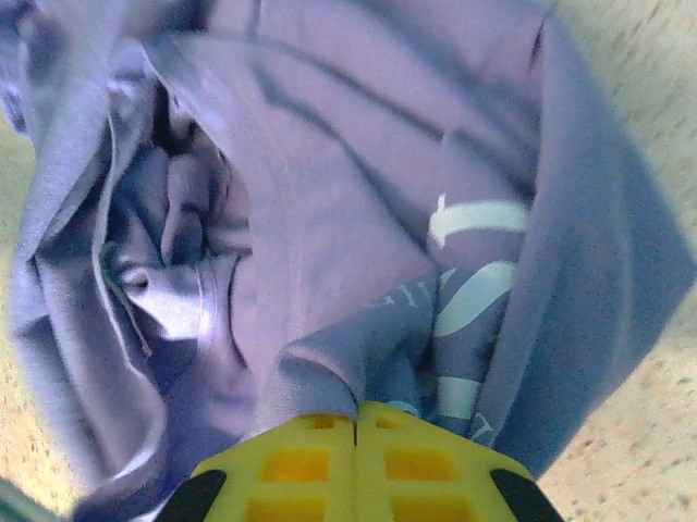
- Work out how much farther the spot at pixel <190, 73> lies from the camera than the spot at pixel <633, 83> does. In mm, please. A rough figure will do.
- Around 27 millimeters
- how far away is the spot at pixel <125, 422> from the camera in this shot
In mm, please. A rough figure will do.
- Around 187 millimeters
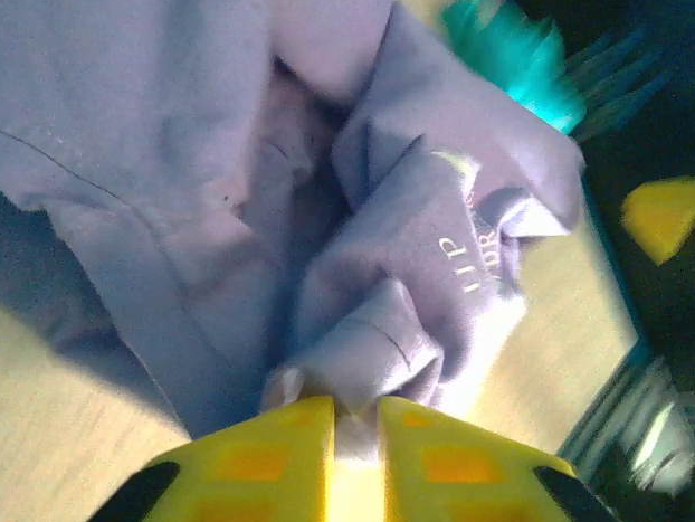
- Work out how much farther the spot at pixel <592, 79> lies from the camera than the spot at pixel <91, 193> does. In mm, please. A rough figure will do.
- Around 486 millimeters
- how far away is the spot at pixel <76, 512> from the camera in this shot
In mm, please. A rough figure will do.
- Around 172 millimeters
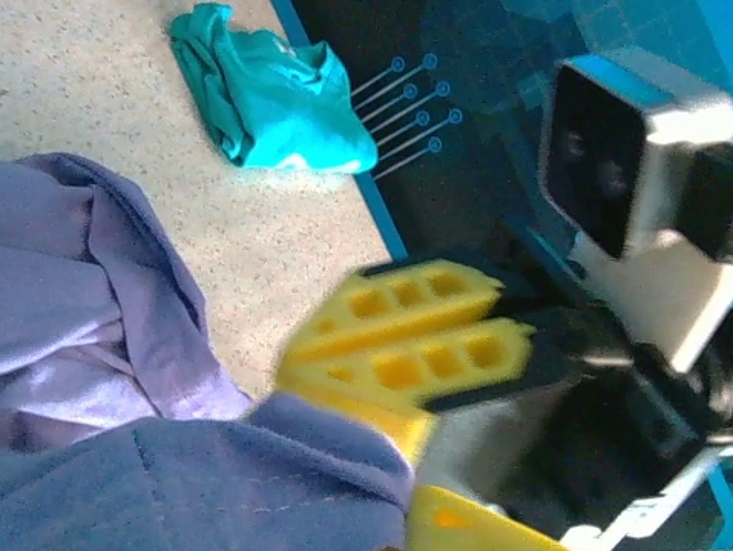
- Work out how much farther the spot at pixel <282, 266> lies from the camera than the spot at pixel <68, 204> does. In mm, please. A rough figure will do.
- Around 211 millimeters
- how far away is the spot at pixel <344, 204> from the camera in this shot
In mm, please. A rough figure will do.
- Around 693 millimeters
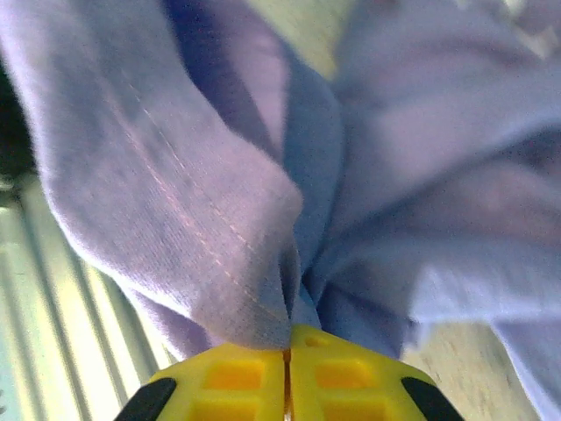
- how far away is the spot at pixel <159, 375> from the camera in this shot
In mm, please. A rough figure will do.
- Around 65 millimeters
